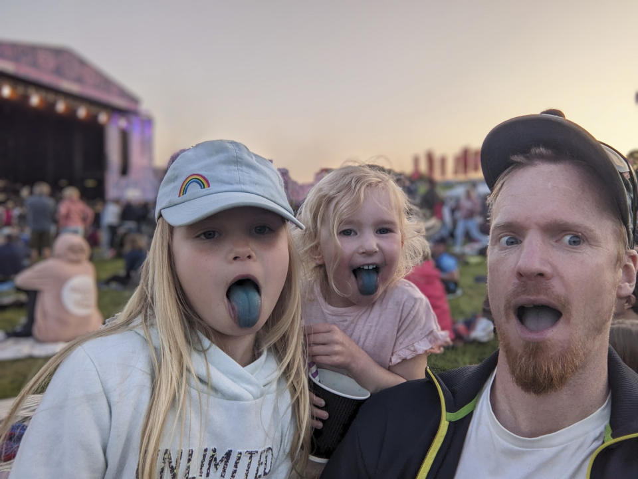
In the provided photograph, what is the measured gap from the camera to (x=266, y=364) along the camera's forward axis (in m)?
1.54

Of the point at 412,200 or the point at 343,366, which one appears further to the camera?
the point at 412,200

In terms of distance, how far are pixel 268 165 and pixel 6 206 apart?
55.5ft

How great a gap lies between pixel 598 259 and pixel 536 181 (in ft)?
0.73

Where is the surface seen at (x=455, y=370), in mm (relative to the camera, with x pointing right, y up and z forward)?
(411, -393, 1514)

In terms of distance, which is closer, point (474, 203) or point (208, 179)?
point (208, 179)

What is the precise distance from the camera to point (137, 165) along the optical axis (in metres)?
19.5

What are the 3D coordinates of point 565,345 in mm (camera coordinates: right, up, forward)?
(550, -236, 1121)

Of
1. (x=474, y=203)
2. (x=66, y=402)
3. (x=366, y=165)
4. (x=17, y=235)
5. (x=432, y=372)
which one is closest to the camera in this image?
(x=66, y=402)

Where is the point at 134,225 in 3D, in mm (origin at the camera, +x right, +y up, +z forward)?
(-5105, 377, 13922)

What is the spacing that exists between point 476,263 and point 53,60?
15.2 m

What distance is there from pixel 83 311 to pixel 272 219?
4.90 m

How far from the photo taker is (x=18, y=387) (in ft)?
14.4

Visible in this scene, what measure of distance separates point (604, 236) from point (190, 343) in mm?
1085

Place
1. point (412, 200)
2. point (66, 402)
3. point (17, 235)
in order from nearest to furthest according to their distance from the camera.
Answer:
point (66, 402)
point (412, 200)
point (17, 235)

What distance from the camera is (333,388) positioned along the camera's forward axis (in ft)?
5.40

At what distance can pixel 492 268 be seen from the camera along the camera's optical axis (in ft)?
4.04

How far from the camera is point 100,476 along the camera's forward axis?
1228 mm

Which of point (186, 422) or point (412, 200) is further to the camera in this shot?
point (412, 200)

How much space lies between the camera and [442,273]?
23.7 ft

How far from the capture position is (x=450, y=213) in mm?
15250

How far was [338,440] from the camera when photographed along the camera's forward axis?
1.52m

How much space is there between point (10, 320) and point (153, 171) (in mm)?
11684
